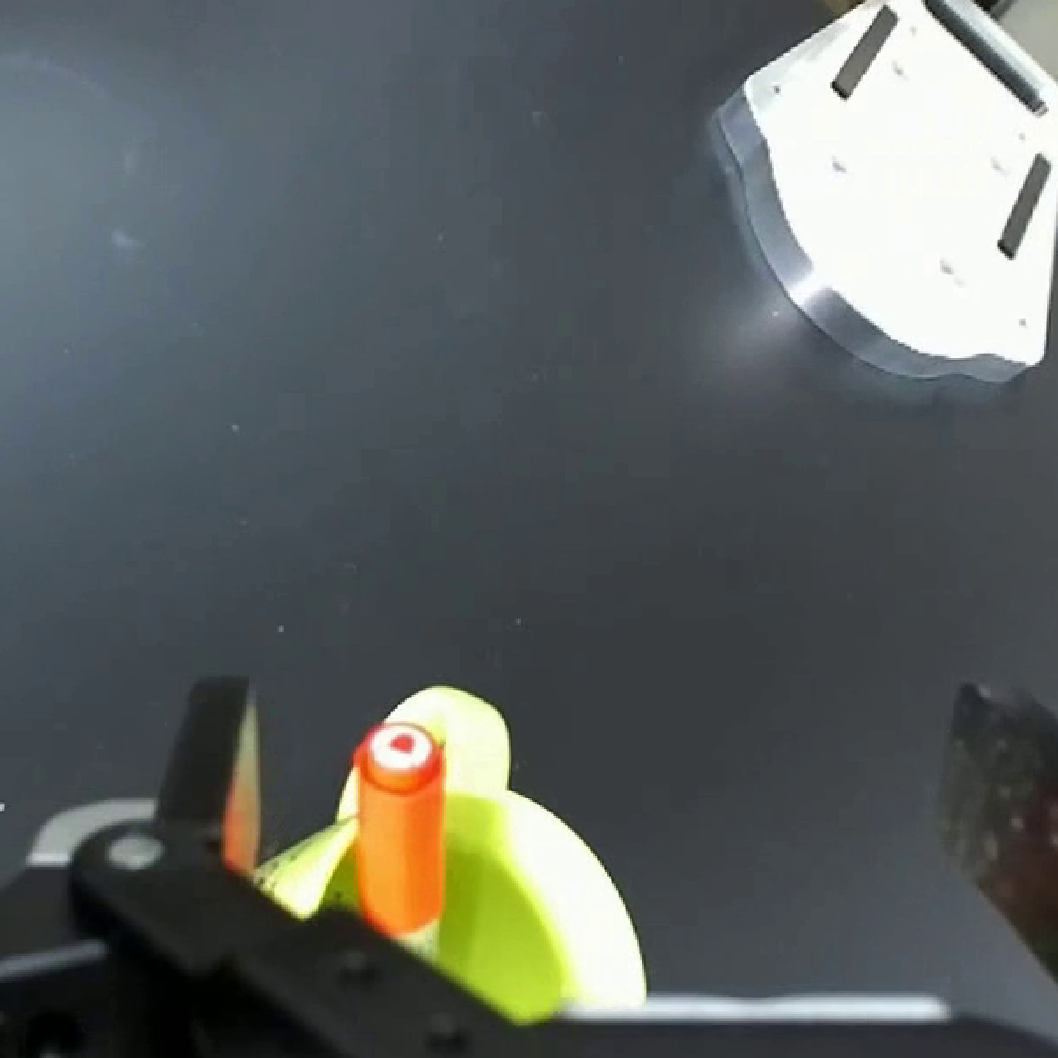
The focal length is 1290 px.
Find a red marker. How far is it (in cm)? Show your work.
Position in the image: (400, 841)
Edges: (355, 832), (444, 832)
Span in pixels = 444 - 355 = 89 px
Physical span ≈ 1.8 cm
Distance from the camera = focal length · physical span / span in pixels = 1290 · 1.8 / 89 = 26.1 cm
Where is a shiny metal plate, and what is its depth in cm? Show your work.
Position in the image: (907, 174)
Edges: (814, 34), (1042, 359)
Span in pixels = √((1042 - 814)² + (359 - 34)²) = 397 px
Physical span ≈ 19.1 cm
Distance from the camera = focal length · physical span / span in pixels = 1290 · 19.1 / 397 = 62.1 cm
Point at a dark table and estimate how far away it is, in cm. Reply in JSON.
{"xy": [467, 418], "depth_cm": 46.1}
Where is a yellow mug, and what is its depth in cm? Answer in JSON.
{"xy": [586, 899], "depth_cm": 29.4}
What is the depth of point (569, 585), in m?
0.45
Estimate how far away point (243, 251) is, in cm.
44.6
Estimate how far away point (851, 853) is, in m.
0.46
